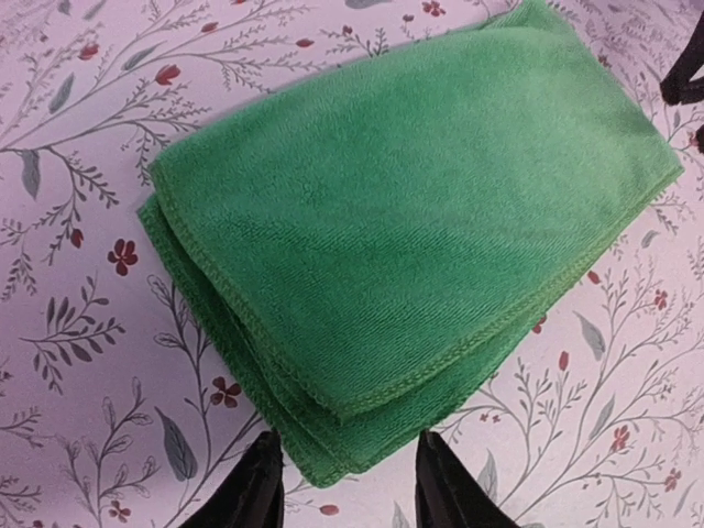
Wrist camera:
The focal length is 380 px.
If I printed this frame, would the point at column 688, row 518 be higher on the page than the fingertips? no
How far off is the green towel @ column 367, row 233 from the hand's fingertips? 8.3 cm
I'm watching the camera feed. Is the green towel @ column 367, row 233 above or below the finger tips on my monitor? above
